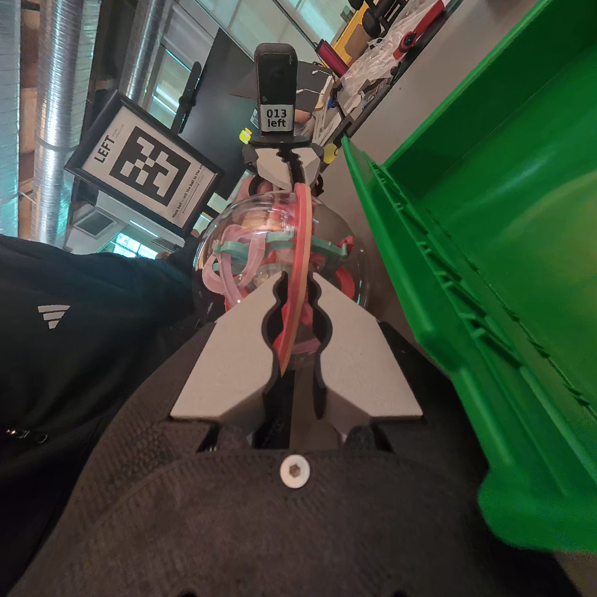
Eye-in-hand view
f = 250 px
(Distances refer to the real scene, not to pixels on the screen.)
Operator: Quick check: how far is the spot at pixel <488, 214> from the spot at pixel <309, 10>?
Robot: 5.335 m or so.
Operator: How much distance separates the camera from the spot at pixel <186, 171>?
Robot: 0.730 m from the camera.
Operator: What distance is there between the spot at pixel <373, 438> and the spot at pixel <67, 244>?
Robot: I get 6.122 m.
